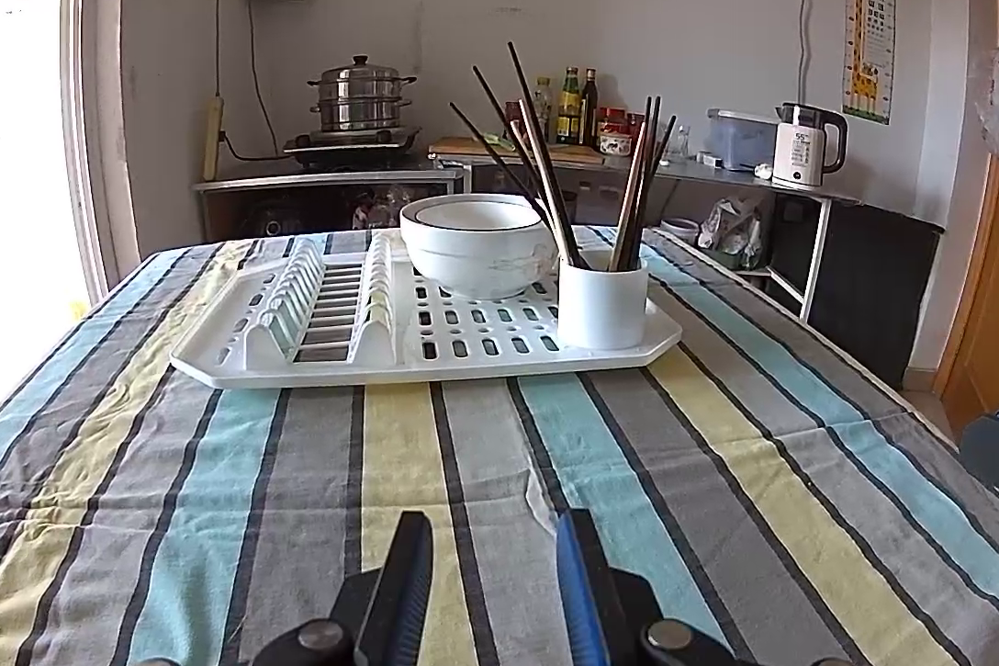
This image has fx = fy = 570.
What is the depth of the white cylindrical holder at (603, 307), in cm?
42.4
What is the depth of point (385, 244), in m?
0.602
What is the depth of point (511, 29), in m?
1.532
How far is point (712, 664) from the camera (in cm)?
6.9
